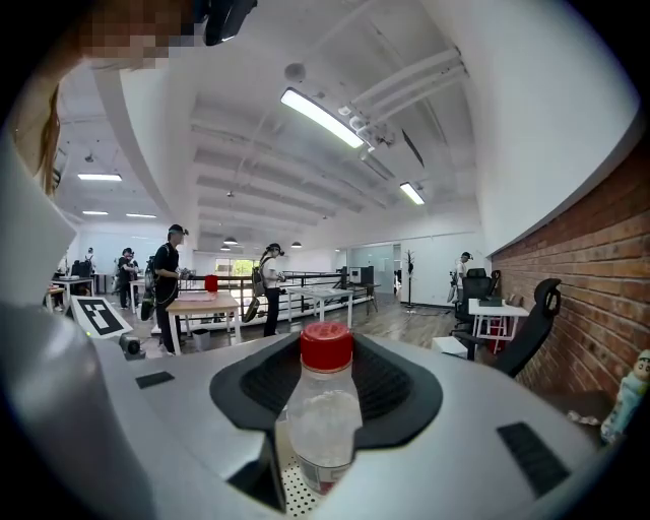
Operator: Which is the more faraway one, the spot at pixel (390, 274) or the spot at pixel (296, 258)?
Robot: the spot at pixel (296, 258)
Operator: Depth of the spot at pixel (286, 248) from the viewer? Roughly is fine.
Robot: roughly 643 centimeters
Operator: If I'm looking through this camera, how far away is the spot at pixel (233, 337)? Roughly is fine.
Robot: roughly 220 centimeters
Operator: Can you tell how far the spot at pixel (338, 193) is from the camera? Roughly is fine.
Robot: roughly 488 centimeters
